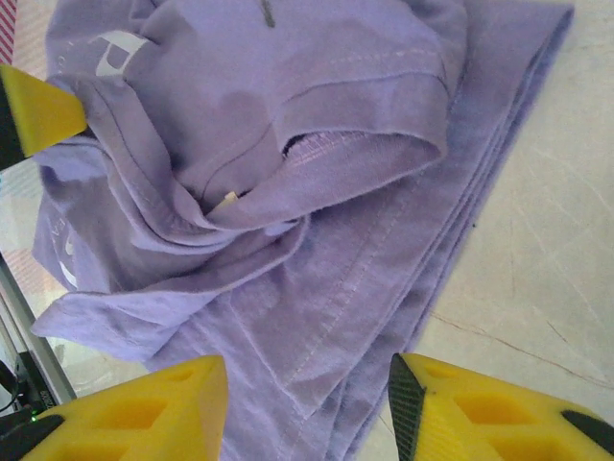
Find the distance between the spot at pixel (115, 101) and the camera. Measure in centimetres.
17.6 centimetres.

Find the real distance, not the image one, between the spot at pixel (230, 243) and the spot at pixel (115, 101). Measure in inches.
3.5 inches.

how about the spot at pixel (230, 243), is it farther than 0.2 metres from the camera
No.

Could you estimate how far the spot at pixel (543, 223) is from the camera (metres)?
0.109 metres.

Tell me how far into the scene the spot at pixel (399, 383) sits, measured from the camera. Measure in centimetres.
8.5 centimetres.

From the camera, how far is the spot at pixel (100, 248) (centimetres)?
18.2 centimetres.

